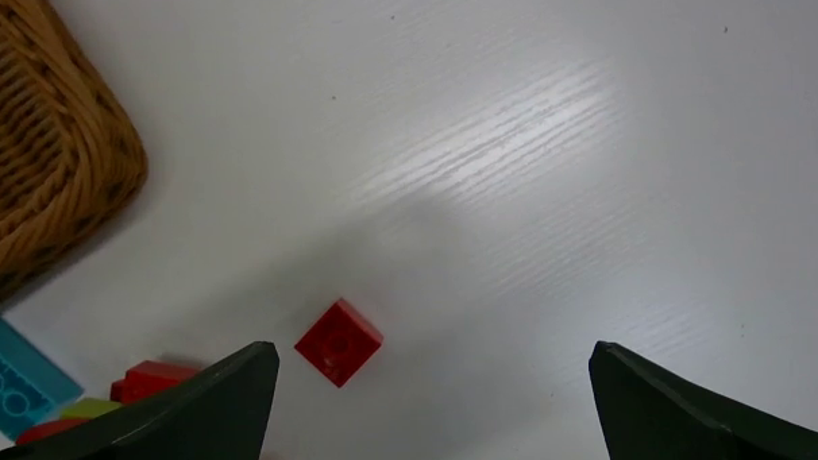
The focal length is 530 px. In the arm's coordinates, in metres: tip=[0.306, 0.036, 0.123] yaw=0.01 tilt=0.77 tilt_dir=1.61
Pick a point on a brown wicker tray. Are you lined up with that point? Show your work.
Brown wicker tray: pixel (73, 161)
Spot straight below the gripper: (441, 293)
Offset right in the picture ≈ -0.146 m
Offset up in the picture ≈ 0.062 m
Picture right, in the arm's axes = (cos(yaw), sin(yaw)) = (cos(0.01), sin(0.01)) = (1.000, 0.010)
Picture up, in the arm's axes = (-sin(yaw), cos(yaw)) = (-0.010, 1.000)
Move = offset right × picture right + offset up × picture up = -0.146 × (1.000, 0.010) + 0.062 × (-0.010, 1.000) = (-0.147, 0.061) m
Target = tip + move = (0.306, 0.036) + (-0.147, 0.061) = (0.159, 0.097) m
Length of the move = √((-0.147)² + 0.061²) = 0.159 m
Lined up (within 0.02 m)? 0.159 ≥ 0.02, so no
